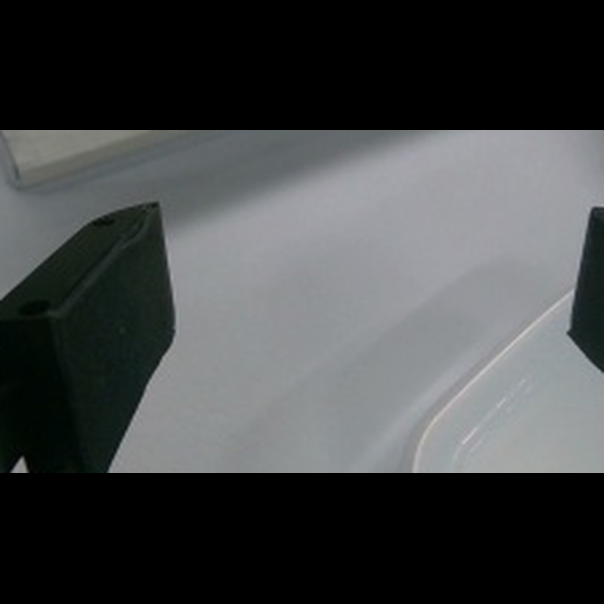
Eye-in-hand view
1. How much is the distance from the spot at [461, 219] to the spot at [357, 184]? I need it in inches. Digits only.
2.1
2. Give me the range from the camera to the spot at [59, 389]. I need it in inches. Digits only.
3.0
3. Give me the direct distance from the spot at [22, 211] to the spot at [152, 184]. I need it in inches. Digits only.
2.2
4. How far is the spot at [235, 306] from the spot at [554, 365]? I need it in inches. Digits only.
5.5
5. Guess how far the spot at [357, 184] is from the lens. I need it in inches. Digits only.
11.0
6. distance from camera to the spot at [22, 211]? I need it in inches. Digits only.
9.9
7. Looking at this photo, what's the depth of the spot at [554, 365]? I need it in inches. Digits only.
9.8
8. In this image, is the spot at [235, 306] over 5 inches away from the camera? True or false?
True.
